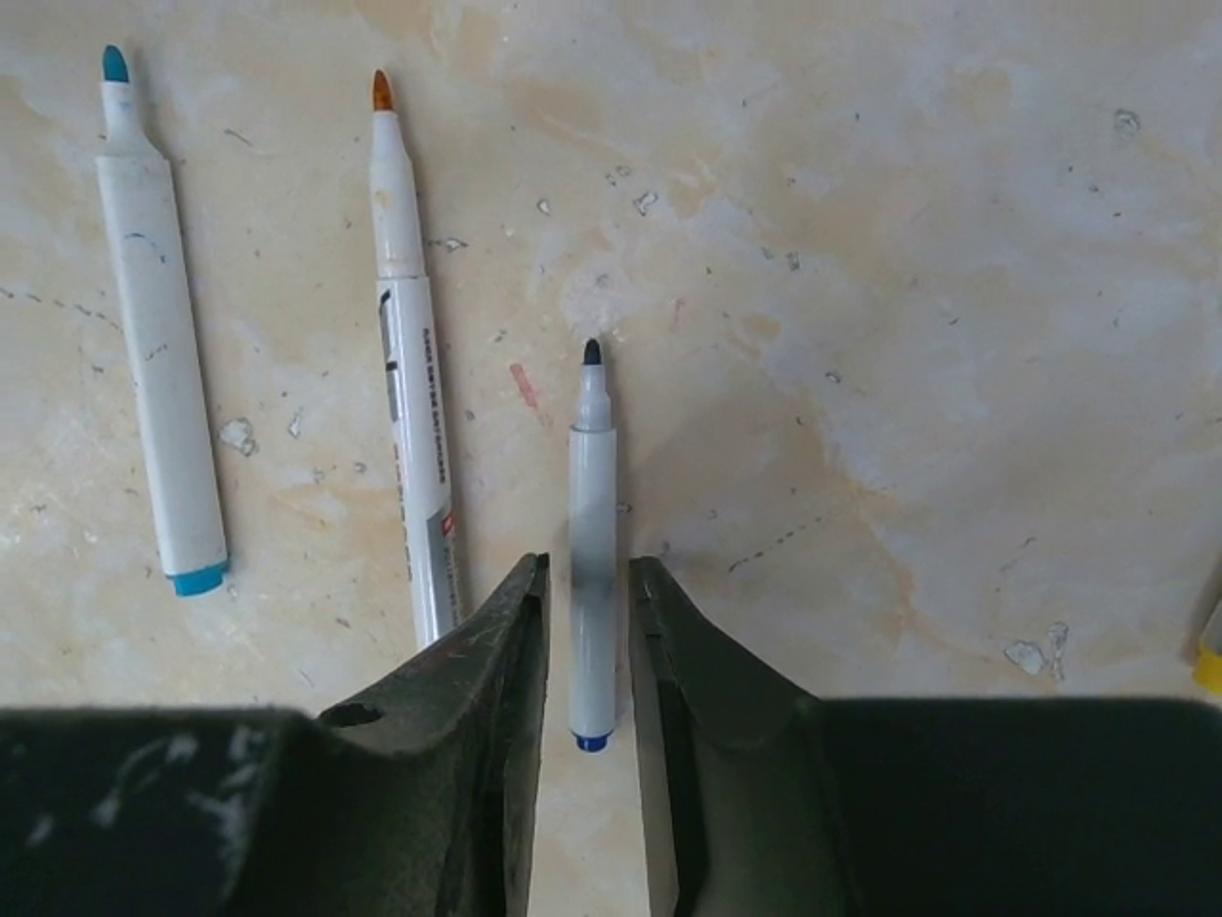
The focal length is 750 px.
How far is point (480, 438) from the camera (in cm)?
15.4
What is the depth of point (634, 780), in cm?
17.1
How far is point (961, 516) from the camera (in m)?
0.14
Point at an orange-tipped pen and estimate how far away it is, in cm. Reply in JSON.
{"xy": [411, 383], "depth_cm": 14.3}
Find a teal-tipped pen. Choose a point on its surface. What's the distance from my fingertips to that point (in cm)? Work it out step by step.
Where the fingertips would meet: at (592, 566), depth ≈ 14.9 cm
Teal-tipped pen: at (153, 325), depth ≈ 15.0 cm
Forward = object depth − fingertip depth = 15.0 − 14.9 = 0.1 cm
Right of the fingertips ≈ -8.9 cm
Down from the fingertips ≈ -4.8 cm
Distance = √(forward² + right² + down²) = √(0.1² + (-8.9)² + (-4.8)²) = 10.1 cm
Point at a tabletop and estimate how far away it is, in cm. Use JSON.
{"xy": [917, 287], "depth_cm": 13.1}
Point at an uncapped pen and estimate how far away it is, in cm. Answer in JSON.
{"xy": [594, 478], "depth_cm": 14.5}
